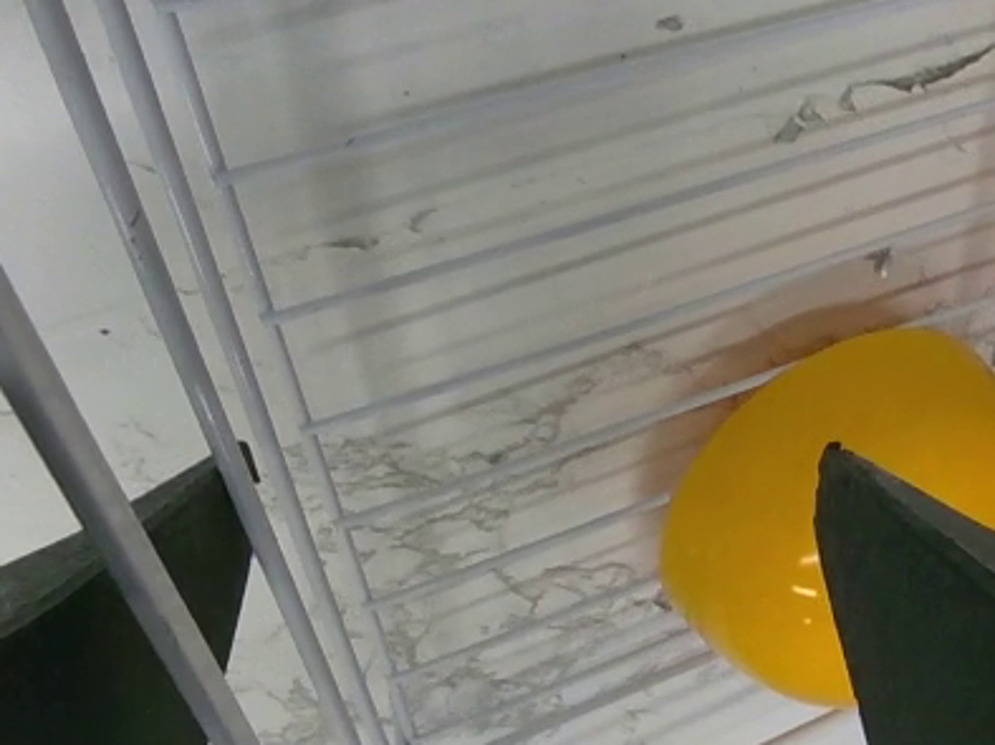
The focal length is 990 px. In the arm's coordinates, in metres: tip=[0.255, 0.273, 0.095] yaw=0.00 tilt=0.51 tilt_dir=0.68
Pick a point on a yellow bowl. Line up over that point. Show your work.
Yellow bowl: pixel (912, 400)
Going straight down, the gripper lands at: (381, 247)
Error right in the picture ≈ 0.115 m
Error up in the picture ≈ -0.043 m
Picture right, in the arm's axes = (cos(yaw), sin(yaw)) = (cos(0.00), sin(0.00)) = (1.000, 0.000)
Picture up, in the arm's axes = (-sin(yaw), cos(yaw)) = (0.000, 1.000)
Move = error right × picture right + error up × picture up = 0.115 × (1.000, 0.000) + (-0.043) × (0.000, 1.000) = (0.115, -0.043) m
Goal = tip + move = (0.255, 0.273) + (0.115, -0.043) = (0.370, 0.230) m
Length of the move = √(0.115² + (-0.043)²) = 0.123 m
Lined up before the move (within 0.02 m)? 0.123 ≥ 0.02, so no
